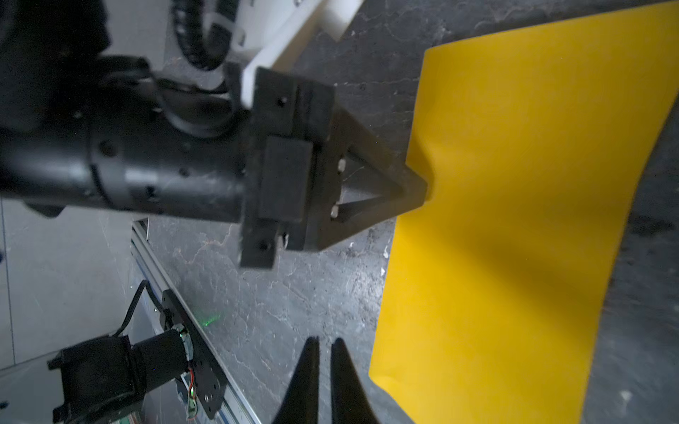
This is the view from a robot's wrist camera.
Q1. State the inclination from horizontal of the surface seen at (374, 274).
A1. 0°.

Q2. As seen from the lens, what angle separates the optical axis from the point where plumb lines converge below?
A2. 34°.

